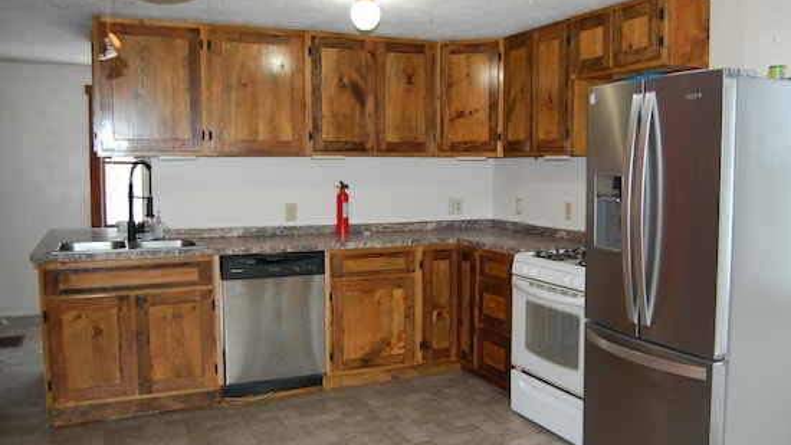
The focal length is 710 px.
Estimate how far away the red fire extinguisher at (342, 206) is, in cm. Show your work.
Endpoints: (342, 181), (342, 239)
Physical size ≈ 39.5 cm
Size in the image = 239 - 181 = 58 px
Distance from the camera = focal length · physical size / size in the image = 710 · 39.5 / 58 = 483.5 cm
